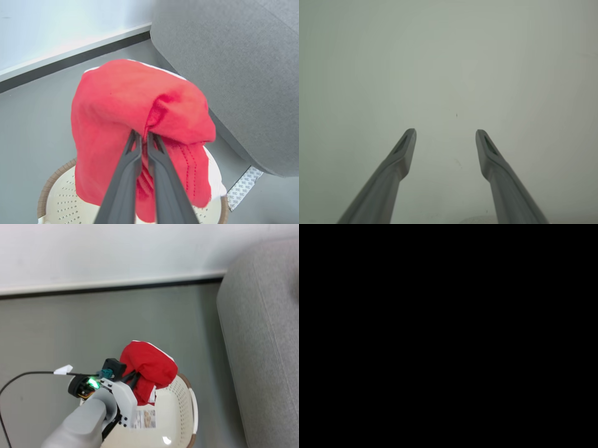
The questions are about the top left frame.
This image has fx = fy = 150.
1. How far is pixel (144, 37) from where the picture was taken? I need it in inches.
24.9 inches
2. How far do you reckon the basket at pixel (57, 192) is from pixel (52, 8)? I need it in inches.
16.7 inches
3. quick check: the basket at pixel (57, 192) or the red garment at pixel (116, 102) closer to cam?
the red garment
